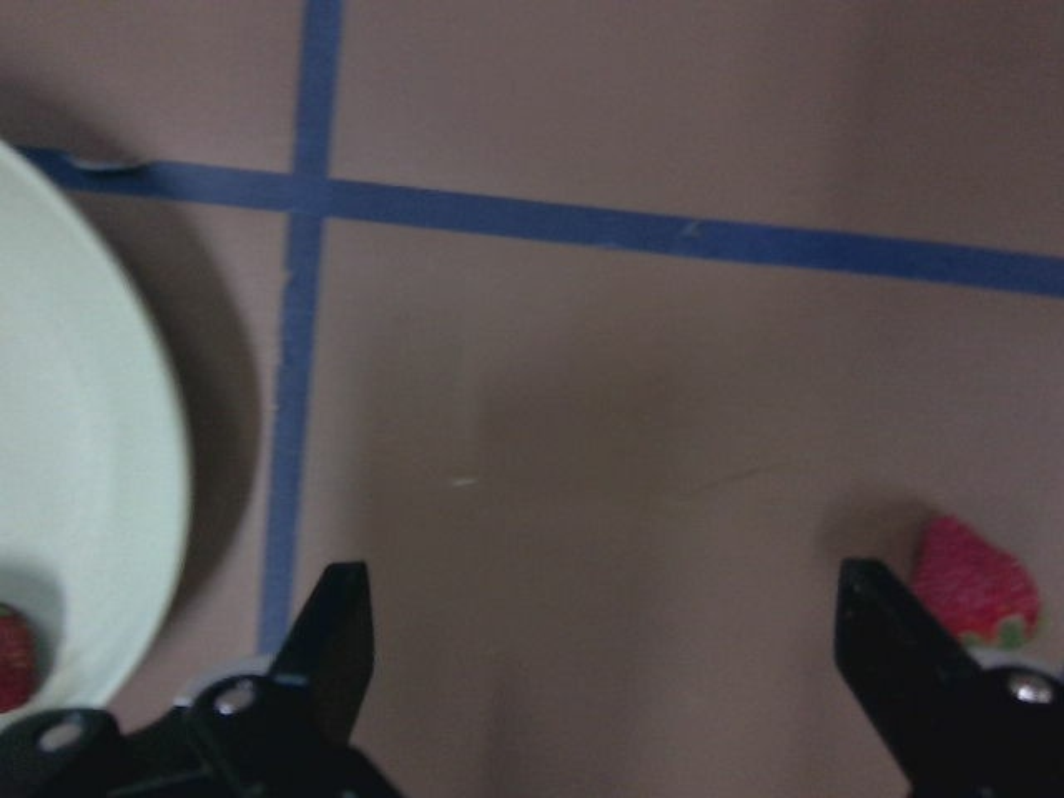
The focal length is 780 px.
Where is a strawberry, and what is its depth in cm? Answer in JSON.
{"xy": [17, 639], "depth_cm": 21.6}
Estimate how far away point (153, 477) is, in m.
0.207
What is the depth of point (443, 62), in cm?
19.1
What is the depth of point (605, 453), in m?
0.215
